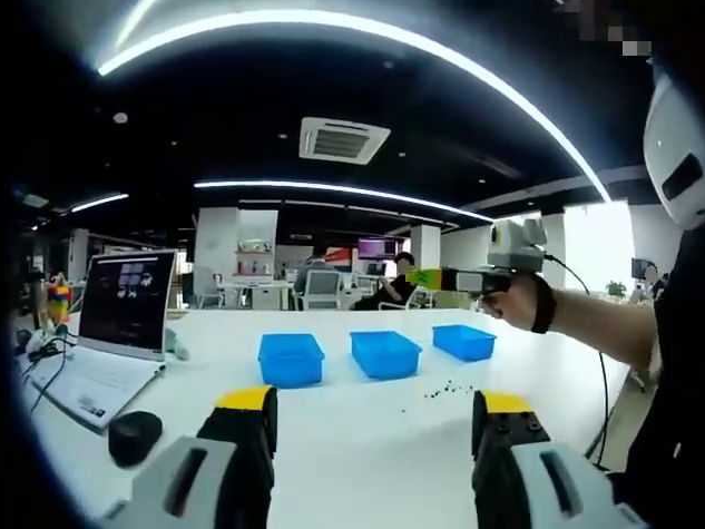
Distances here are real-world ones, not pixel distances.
measured distance the spot at pixel (430, 114) to the spot at pixel (433, 478):
2.57 m
viewer distance to the spot at pixel (430, 114):
1.91 m
the spot at pixel (507, 187) depth value:
3.16 m
nearer to lens (the spot at pixel (360, 295) / the spot at pixel (480, 147)):
the spot at pixel (480, 147)
